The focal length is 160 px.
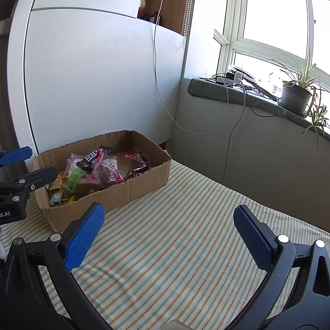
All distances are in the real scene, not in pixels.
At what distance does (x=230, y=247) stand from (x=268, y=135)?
48.5cm

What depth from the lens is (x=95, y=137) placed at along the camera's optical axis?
34.1 cm

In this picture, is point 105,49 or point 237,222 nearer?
point 237,222

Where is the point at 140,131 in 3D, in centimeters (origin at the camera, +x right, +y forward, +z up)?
(-9.4, 57.9, 12.7)

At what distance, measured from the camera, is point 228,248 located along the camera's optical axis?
0.217 m

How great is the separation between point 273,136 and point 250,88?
1.562 ft

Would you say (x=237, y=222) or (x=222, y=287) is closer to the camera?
(x=237, y=222)

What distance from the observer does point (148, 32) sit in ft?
1.186

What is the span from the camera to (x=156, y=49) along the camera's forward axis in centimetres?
43.3

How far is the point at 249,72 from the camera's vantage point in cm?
100.1

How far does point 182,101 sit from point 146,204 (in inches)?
21.67

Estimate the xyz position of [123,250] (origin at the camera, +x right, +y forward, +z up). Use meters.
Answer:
(-0.061, 0.201, -0.126)

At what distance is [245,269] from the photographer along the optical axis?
0.603 ft

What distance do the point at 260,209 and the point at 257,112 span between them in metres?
0.398

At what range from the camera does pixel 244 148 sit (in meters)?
0.590

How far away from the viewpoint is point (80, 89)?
0.307 metres
